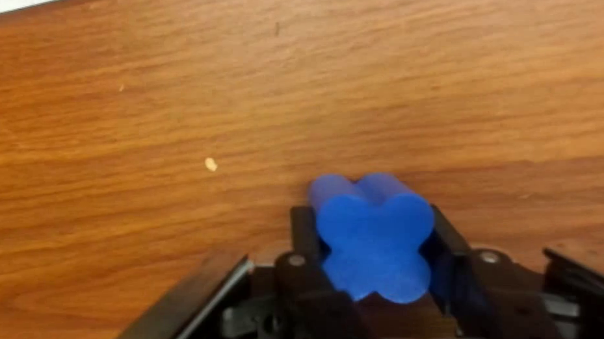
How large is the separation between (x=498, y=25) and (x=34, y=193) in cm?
21.2

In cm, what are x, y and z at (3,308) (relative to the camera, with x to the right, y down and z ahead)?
(-14.6, 6.8, 22.6)

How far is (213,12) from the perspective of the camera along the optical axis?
0.648 ft

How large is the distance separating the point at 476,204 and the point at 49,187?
18.8cm

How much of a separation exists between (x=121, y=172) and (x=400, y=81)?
12.7 cm

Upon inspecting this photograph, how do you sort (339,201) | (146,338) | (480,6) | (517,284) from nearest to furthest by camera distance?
1. (146,338)
2. (517,284)
3. (339,201)
4. (480,6)

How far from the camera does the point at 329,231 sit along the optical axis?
0.151 metres

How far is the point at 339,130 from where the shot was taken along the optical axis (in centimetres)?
20.2

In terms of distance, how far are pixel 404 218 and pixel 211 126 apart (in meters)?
0.095

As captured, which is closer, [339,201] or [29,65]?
[339,201]

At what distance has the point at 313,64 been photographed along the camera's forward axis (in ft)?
0.653

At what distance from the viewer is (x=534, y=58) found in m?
0.193

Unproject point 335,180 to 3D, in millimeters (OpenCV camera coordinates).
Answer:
(12, 4, 181)

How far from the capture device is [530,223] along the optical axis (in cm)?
20.3

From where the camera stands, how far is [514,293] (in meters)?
0.105

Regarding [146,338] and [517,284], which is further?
[517,284]

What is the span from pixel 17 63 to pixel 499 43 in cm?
20.1

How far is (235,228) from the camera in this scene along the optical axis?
0.210m

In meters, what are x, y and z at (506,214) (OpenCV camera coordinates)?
(0.086, 0.019, 0.203)

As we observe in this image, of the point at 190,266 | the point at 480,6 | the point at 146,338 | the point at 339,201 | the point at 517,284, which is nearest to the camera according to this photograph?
the point at 146,338

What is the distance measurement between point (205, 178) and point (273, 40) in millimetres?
65

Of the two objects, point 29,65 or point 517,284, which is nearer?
point 517,284

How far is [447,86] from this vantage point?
7.75 inches
